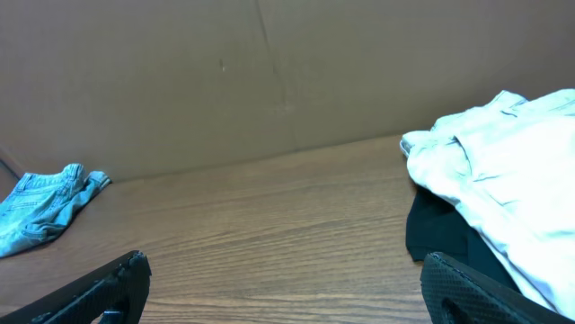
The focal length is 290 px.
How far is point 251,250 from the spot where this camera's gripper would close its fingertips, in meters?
0.318

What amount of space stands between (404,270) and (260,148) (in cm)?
42.7

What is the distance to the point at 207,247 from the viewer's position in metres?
0.429

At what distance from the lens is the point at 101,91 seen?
641 mm

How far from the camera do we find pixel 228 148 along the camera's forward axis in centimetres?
67.5

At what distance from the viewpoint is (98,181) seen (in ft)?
2.520

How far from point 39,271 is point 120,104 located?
357mm

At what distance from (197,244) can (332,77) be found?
383 mm

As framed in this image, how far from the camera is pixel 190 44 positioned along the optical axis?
1.834ft

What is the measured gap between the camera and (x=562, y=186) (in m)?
0.277

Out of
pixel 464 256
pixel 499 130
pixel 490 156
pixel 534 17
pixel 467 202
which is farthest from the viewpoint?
pixel 534 17

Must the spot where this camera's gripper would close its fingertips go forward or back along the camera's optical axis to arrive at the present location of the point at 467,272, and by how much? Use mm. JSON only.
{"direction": "back", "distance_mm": 19}

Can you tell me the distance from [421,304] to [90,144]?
0.794m

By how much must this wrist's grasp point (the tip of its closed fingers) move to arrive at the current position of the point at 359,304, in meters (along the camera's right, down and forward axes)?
(0.073, 0.106, 0.189)

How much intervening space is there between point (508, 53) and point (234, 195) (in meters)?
0.549

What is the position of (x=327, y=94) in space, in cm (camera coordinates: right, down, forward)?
(8.5, -13.1, 58.1)

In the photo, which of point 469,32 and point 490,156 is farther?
point 469,32

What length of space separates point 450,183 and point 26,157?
1.010 m

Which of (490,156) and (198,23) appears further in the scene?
(198,23)

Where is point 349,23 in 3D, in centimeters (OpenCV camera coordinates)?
(11.2, -24.0, 50.9)

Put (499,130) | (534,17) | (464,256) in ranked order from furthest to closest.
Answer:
(534,17)
(499,130)
(464,256)

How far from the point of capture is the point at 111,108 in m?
0.663

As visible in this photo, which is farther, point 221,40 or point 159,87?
point 159,87

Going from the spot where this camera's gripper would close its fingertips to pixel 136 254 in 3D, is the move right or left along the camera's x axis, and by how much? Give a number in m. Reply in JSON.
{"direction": "left", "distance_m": 0.045}

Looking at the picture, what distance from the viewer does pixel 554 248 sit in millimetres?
238

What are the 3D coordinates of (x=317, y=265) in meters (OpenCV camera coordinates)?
(0.039, 0.123, 0.344)

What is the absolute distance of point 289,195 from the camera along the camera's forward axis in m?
0.499
